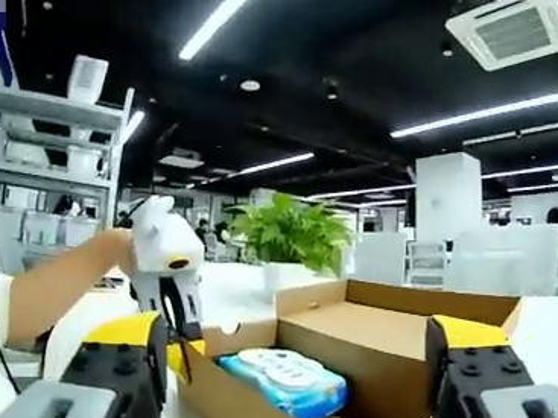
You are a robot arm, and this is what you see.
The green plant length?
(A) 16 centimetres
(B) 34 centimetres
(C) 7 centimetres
B
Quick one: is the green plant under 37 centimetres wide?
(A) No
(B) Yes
B
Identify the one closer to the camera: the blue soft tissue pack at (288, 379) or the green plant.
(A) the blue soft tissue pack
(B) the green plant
A
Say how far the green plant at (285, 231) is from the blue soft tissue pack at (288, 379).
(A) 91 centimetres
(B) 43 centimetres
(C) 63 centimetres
C
